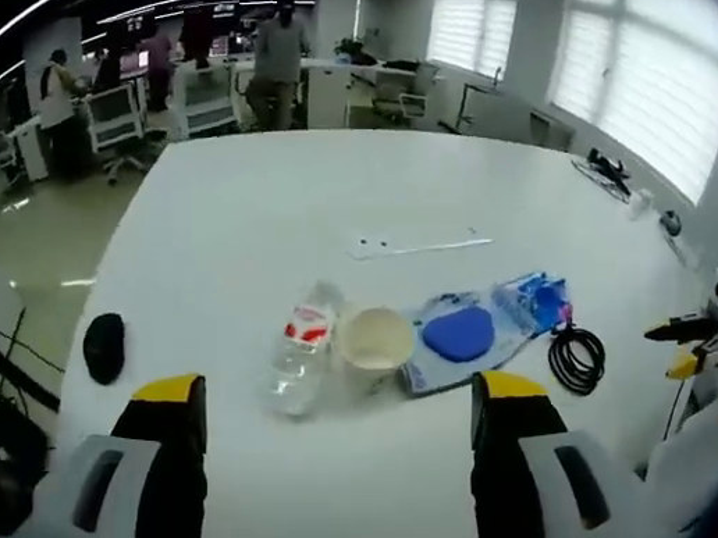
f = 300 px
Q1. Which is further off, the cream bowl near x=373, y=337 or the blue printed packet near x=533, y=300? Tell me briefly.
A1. That would be the blue printed packet.

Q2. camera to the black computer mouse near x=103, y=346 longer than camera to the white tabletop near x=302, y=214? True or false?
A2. False.

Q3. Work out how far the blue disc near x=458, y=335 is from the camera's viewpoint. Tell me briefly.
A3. The blue disc near x=458, y=335 sits about 36.4 centimetres away.

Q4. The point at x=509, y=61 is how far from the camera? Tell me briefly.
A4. About 227.7 centimetres from the camera.

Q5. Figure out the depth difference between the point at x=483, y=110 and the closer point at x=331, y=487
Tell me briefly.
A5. 120.9 centimetres more distance.

